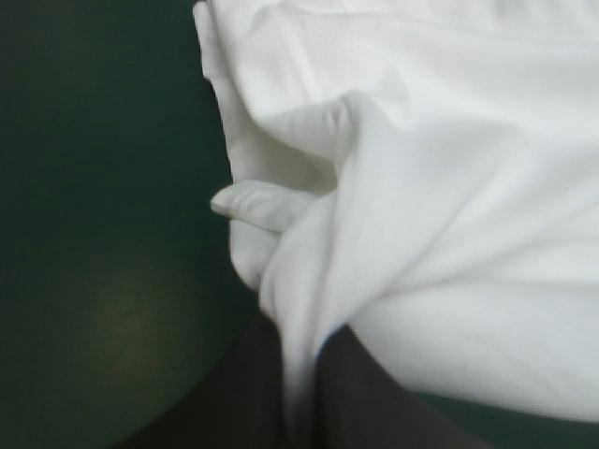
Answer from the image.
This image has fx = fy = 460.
### camera to the surface at (154, 66) distance pls
Roughly is fine.
Around 262 mm.

### camera to the surface at (234, 432) distance pls
Roughly is fine.
Around 61 mm.

### camera to the surface at (66, 100) distance pls
Roughly is fine.
Around 264 mm.

### camera to the surface at (109, 253) distance pls
Roughly is fine.
Around 261 mm.

### camera to the surface at (180, 417) distance pls
Roughly is fine.
Around 65 mm.

### camera to the surface at (175, 137) distance pls
Roughly is fine.
Around 260 mm.

### What's the distance from my viewpoint to the surface at (254, 419)? Roughly is fine.
Around 65 mm.

